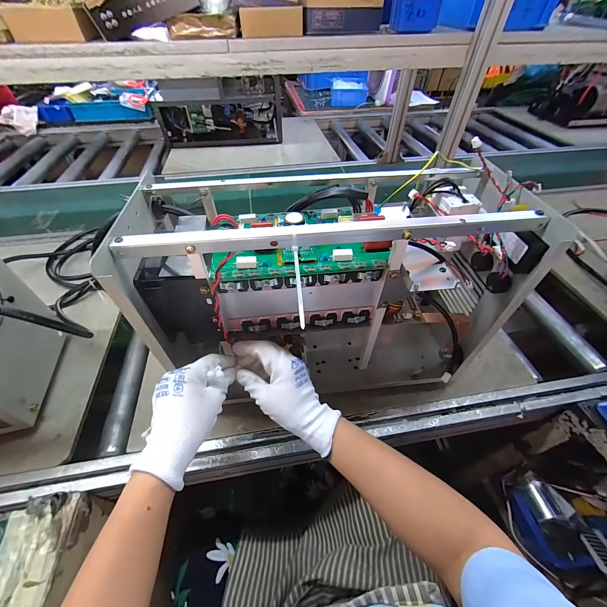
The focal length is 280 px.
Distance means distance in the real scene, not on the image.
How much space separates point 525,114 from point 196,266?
2347 millimetres

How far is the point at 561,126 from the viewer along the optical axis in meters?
1.578

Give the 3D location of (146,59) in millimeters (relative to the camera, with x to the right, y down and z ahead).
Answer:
(-328, -509, 585)

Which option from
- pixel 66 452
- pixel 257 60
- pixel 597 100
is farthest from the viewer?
pixel 597 100

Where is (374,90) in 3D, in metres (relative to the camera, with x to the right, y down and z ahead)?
(0.428, -1.285, 1.696)

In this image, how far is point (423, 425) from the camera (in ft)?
1.481

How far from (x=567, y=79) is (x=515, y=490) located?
2210 millimetres

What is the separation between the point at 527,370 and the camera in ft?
1.713

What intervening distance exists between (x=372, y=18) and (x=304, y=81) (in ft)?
5.192

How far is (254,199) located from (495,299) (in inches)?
32.06

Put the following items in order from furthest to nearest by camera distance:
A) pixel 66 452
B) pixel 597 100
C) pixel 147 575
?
pixel 597 100
pixel 66 452
pixel 147 575

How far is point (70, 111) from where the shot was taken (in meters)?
1.495

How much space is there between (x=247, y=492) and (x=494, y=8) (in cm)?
154.3

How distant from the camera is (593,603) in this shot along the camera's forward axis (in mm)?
593

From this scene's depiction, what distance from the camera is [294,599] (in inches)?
16.94

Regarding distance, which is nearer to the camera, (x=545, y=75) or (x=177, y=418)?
(x=177, y=418)

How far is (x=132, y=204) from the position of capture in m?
0.314

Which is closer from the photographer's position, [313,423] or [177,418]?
[177,418]

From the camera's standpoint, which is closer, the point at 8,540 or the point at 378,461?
the point at 378,461

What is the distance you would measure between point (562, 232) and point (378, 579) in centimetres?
54.9

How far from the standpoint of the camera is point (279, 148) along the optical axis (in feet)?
4.249

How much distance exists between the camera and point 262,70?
63.6 cm

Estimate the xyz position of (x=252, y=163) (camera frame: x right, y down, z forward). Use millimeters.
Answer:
(-209, -576, 1157)
